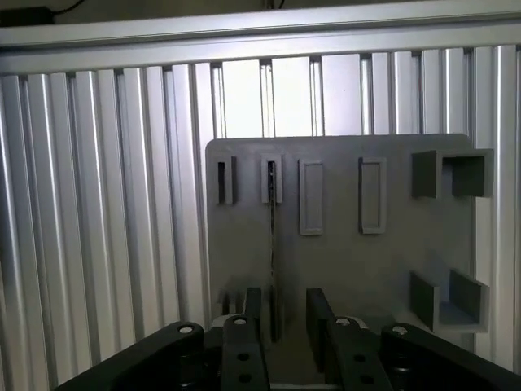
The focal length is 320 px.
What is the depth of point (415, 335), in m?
0.097
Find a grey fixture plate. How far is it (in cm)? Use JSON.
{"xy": [362, 266], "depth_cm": 25.4}
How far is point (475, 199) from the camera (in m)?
0.257
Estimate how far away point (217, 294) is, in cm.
26.0
